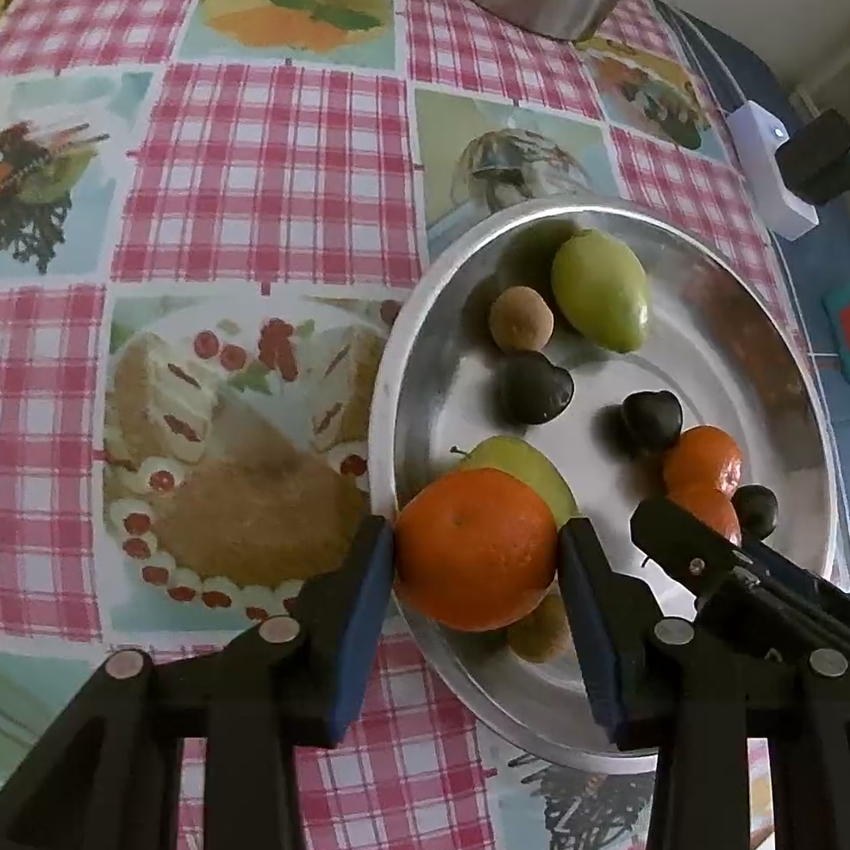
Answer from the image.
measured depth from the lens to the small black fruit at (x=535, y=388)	18.5 cm
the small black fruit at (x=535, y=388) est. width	2.6 cm
